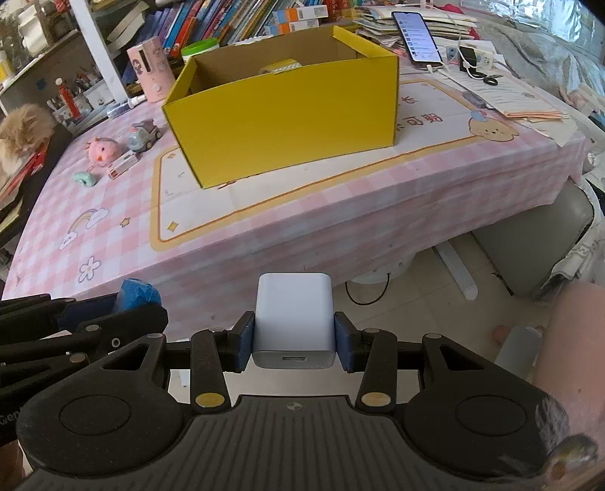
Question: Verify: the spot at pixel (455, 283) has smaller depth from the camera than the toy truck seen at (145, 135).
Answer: Nope.

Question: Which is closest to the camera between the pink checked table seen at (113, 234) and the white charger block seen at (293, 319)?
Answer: The white charger block.

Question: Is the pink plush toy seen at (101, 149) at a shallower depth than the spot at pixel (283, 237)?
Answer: Nope.

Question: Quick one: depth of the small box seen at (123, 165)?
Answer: Approx. 40.2 cm.

